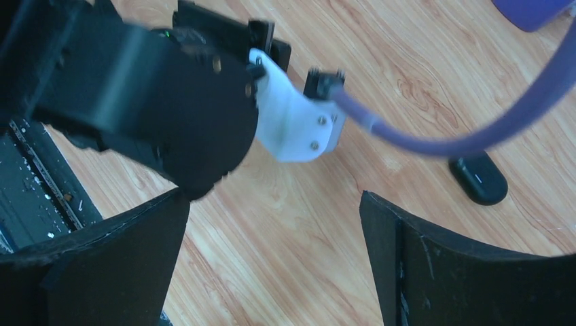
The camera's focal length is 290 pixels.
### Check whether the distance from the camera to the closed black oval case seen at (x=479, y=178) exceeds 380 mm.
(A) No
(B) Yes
A

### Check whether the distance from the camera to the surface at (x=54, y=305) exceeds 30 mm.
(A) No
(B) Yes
B

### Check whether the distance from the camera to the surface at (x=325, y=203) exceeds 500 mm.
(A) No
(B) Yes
A

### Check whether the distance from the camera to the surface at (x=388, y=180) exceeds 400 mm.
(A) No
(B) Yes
A

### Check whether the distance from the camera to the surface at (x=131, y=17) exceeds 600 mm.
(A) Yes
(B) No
B

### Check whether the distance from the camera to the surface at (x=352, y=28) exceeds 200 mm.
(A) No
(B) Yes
B

